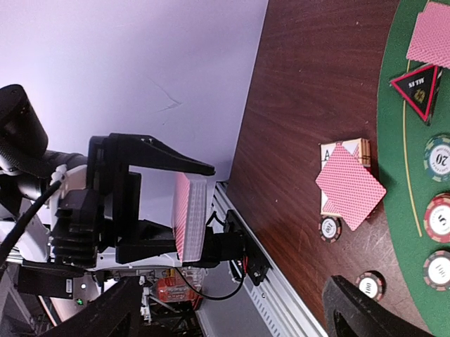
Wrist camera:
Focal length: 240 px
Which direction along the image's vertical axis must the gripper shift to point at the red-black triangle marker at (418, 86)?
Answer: up
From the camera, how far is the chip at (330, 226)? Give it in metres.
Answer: 0.293
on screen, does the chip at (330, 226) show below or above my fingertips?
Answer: above
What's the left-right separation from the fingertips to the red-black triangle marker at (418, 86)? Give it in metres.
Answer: right 0.184
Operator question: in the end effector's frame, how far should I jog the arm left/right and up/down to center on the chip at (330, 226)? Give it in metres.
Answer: right 0.135 and down 0.104
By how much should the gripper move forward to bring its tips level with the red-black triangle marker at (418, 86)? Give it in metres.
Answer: 0.129
